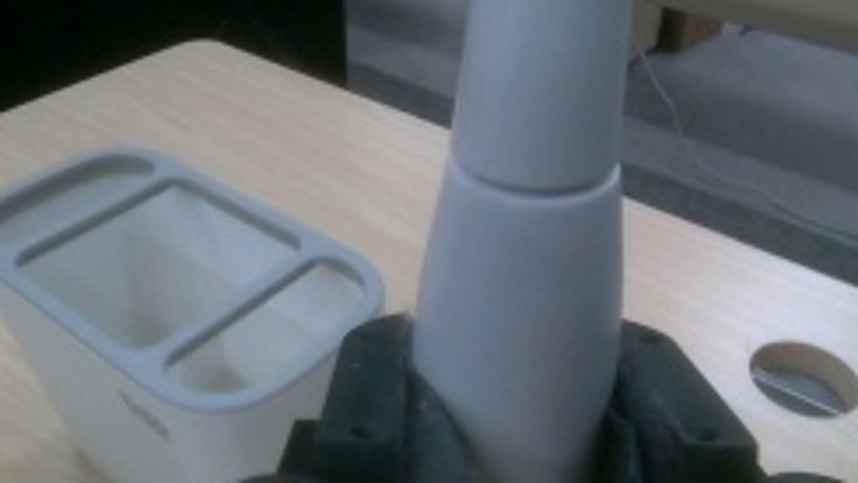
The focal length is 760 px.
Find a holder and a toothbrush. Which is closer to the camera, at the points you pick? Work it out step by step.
Holder: at (166, 306), depth ≈ 33.1 cm
Toothbrush: at (516, 309), depth ≈ 8.0 cm
Depths: 8.0 < 33.1
Answer: toothbrush
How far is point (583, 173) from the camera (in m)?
0.07
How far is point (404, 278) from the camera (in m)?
0.41
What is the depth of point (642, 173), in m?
1.75
